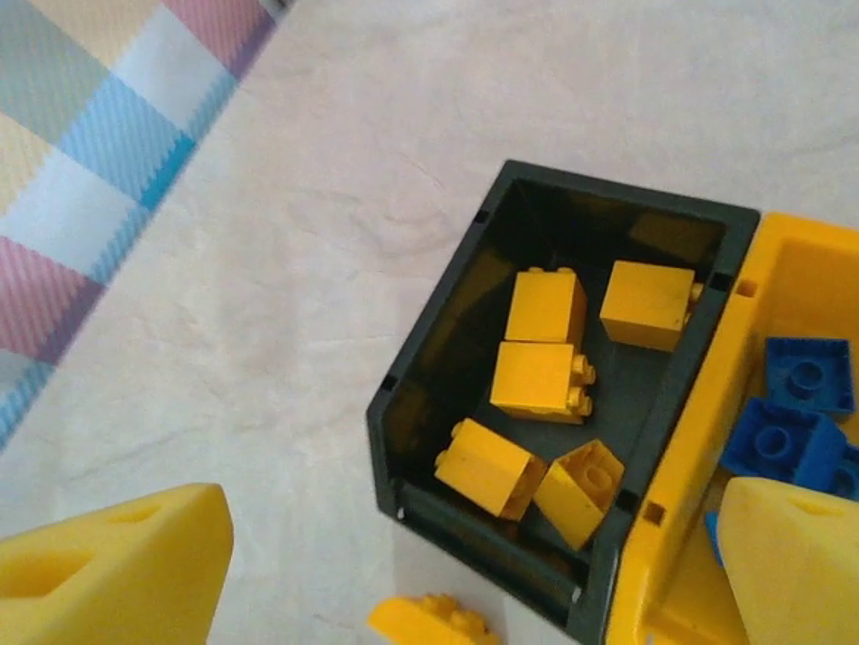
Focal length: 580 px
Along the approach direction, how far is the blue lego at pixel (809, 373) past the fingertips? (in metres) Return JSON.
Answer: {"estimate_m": 0.137}
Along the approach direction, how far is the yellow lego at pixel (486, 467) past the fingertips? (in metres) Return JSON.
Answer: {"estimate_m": 0.138}
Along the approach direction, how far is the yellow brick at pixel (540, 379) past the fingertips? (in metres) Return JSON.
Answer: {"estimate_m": 0.163}
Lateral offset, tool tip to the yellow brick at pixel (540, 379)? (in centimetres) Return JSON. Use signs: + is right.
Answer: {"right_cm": 3.4}
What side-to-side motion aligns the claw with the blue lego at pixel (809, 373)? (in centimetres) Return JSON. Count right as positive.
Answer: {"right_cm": 14.5}
